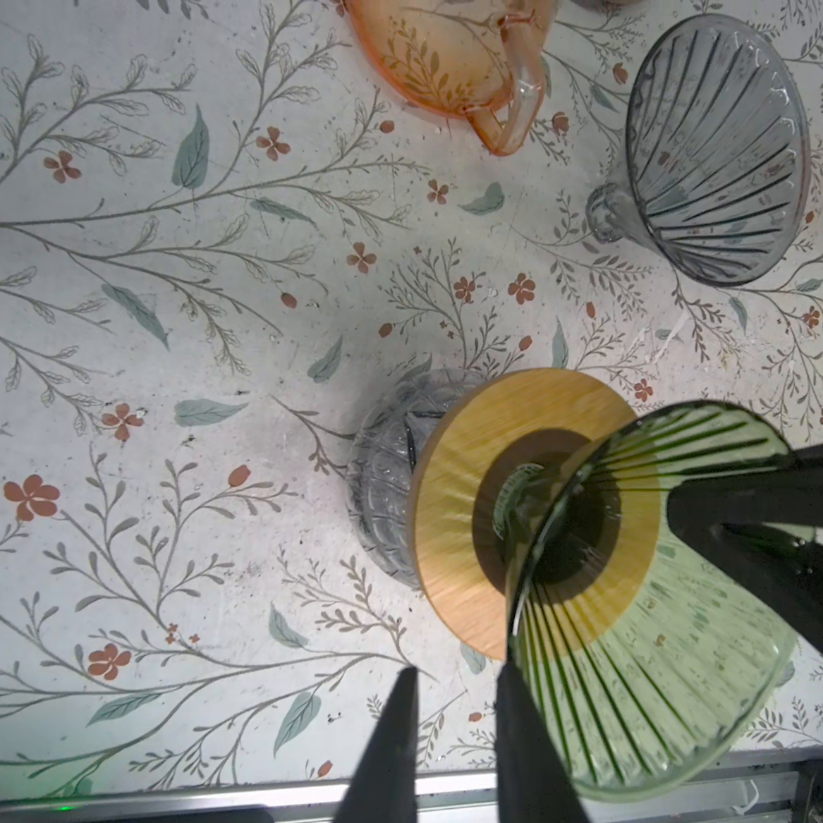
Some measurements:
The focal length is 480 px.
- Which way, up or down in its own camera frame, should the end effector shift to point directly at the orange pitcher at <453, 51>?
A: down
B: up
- B
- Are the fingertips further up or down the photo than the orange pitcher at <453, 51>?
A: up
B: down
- B
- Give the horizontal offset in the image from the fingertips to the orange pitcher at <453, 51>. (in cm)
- Right by 0.2cm
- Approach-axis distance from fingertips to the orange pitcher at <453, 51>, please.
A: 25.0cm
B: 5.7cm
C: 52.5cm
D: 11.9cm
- A
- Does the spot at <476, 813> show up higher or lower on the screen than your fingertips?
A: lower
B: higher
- A
